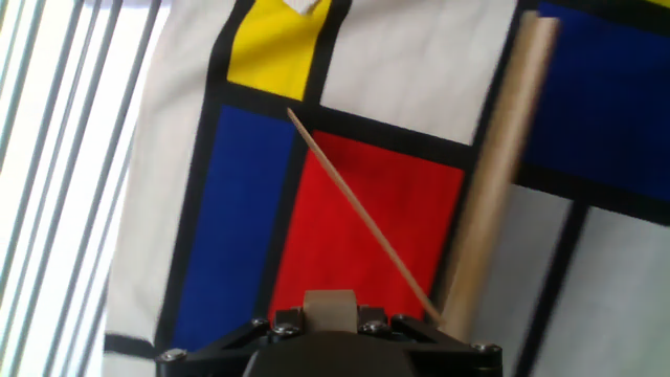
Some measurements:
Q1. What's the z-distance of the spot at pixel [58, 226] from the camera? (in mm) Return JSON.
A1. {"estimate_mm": 565}

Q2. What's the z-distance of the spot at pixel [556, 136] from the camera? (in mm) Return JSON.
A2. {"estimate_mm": 508}

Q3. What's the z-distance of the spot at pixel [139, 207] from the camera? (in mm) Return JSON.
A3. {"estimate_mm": 551}

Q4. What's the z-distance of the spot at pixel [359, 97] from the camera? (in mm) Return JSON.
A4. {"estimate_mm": 514}

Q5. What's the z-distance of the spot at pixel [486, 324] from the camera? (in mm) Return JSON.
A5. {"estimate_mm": 547}

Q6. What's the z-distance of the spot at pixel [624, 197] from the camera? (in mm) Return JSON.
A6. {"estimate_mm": 513}

